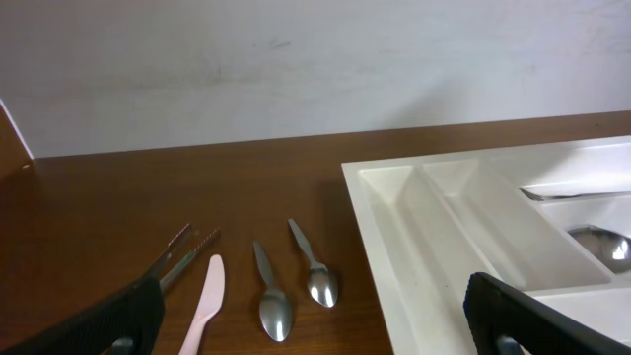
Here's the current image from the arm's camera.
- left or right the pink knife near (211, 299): left
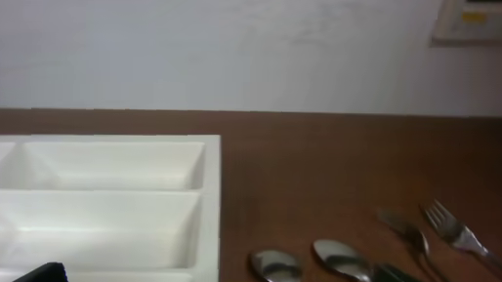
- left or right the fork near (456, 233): right
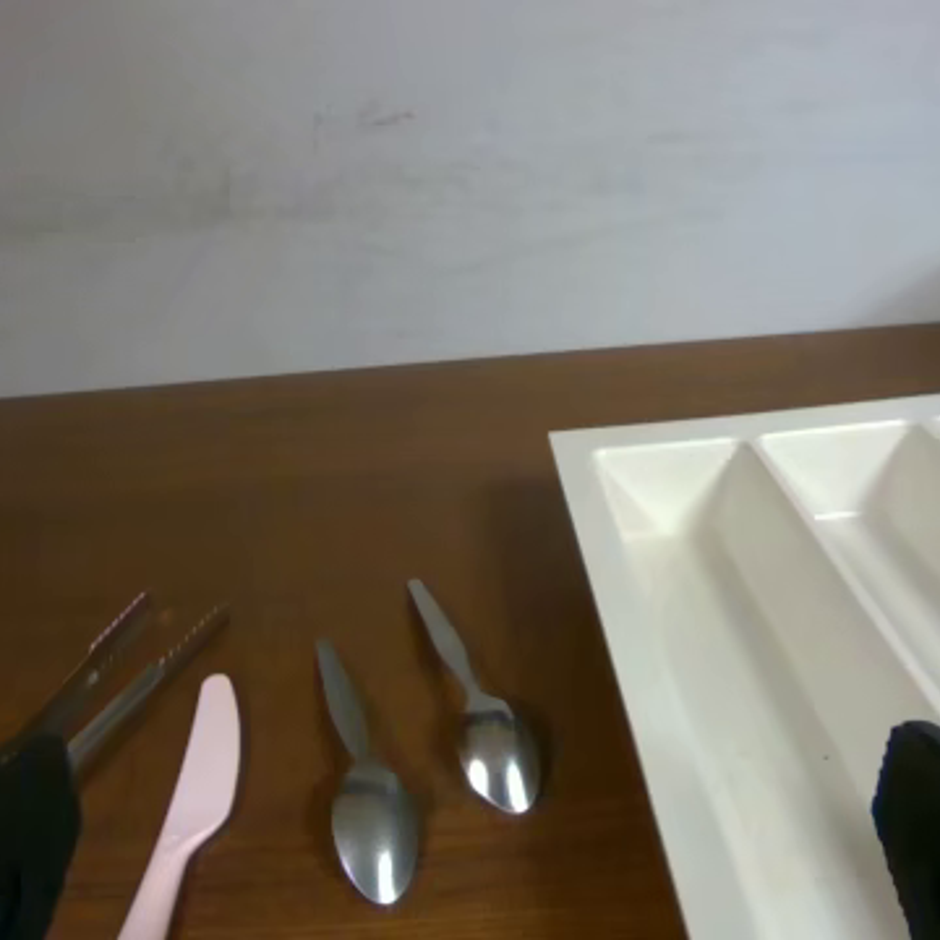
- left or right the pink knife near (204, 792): left
